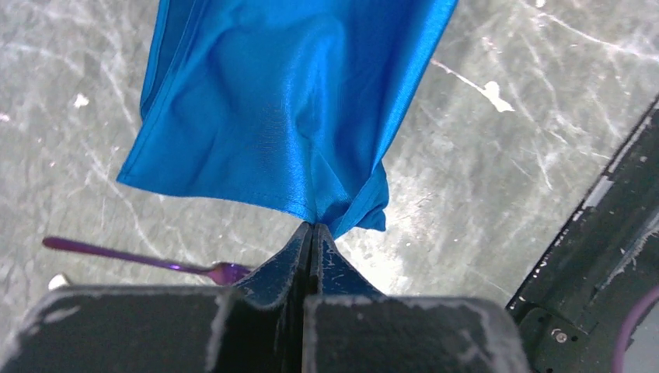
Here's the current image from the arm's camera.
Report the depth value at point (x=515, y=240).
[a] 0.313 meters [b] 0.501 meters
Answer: a
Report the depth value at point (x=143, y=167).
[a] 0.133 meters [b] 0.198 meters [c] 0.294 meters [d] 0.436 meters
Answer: c
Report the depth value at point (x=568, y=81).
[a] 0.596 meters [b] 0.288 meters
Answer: b
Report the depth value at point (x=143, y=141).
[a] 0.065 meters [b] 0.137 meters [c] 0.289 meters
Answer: c
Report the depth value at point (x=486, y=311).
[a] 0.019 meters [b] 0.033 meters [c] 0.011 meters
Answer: b
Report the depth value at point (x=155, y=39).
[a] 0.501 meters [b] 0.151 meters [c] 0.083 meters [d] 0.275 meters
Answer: d
